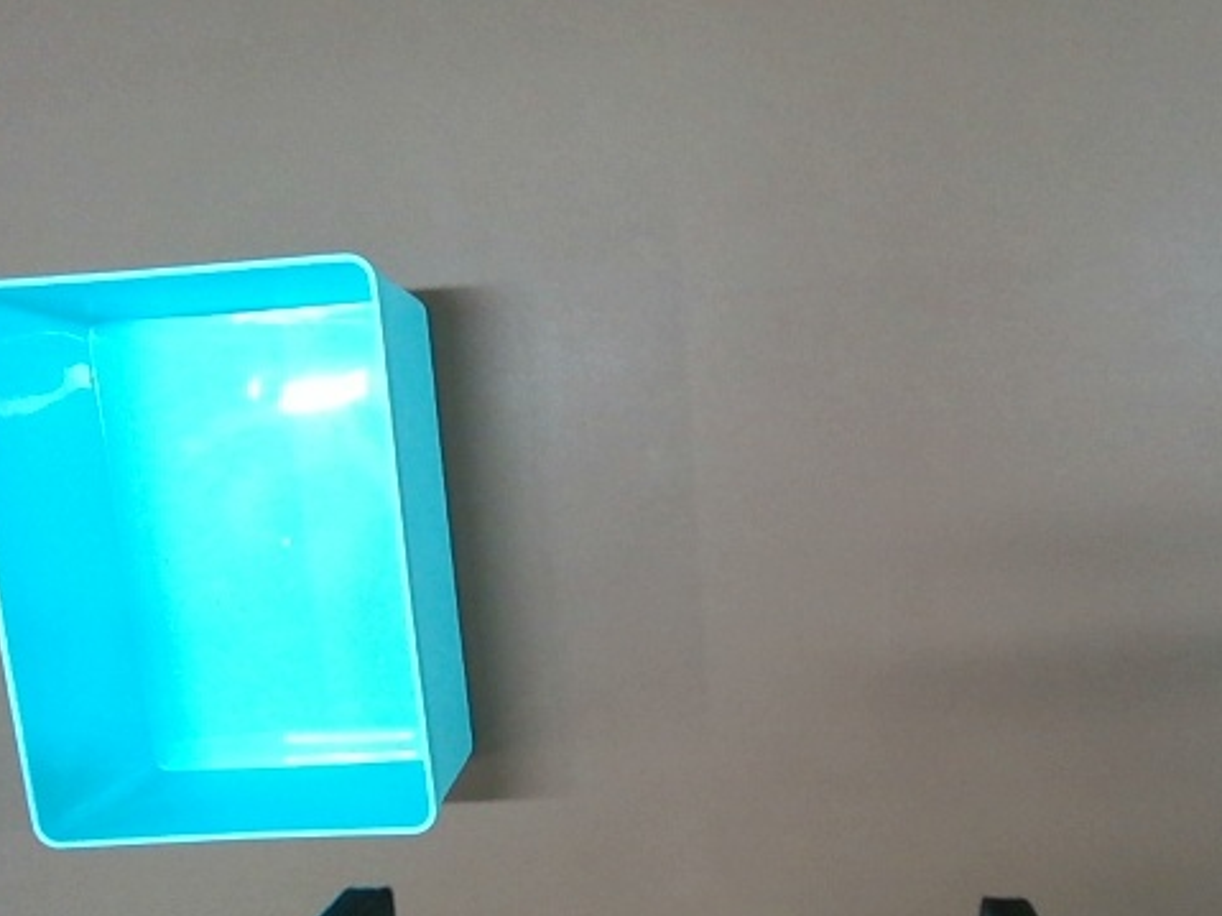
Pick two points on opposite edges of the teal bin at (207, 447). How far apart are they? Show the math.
True size ≈ 32.4 cm
Opposite edges: (178, 269), (240, 838)
Apparent size = √((240 - 178)² + (838 - 269)²) = 572 px
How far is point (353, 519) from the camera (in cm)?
63.9
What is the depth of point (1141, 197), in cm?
59.2
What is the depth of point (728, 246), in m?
0.604
